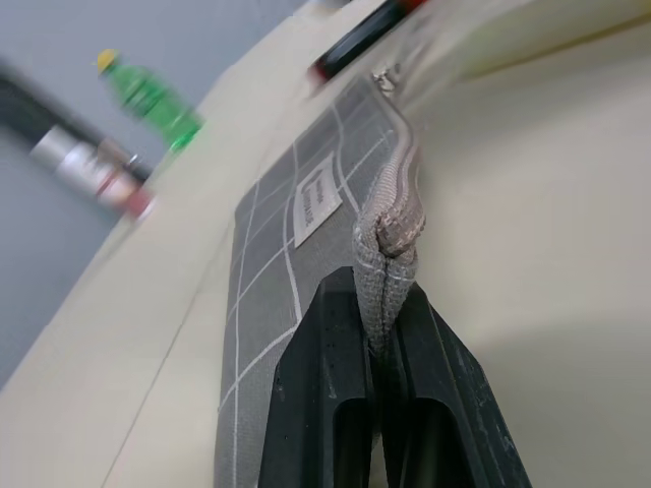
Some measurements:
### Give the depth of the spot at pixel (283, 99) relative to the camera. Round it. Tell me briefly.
The spot at pixel (283, 99) lies at roughly 42 cm from the camera.

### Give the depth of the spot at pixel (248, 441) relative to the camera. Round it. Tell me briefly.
The spot at pixel (248, 441) lies at roughly 13 cm from the camera.

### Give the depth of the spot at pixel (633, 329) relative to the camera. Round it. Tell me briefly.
The spot at pixel (633, 329) lies at roughly 9 cm from the camera.

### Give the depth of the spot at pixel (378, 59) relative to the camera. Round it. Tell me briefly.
The spot at pixel (378, 59) lies at roughly 30 cm from the camera.

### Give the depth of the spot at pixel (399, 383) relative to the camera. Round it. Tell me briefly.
The spot at pixel (399, 383) lies at roughly 6 cm from the camera.

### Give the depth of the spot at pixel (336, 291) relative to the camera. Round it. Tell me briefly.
The spot at pixel (336, 291) lies at roughly 7 cm from the camera.

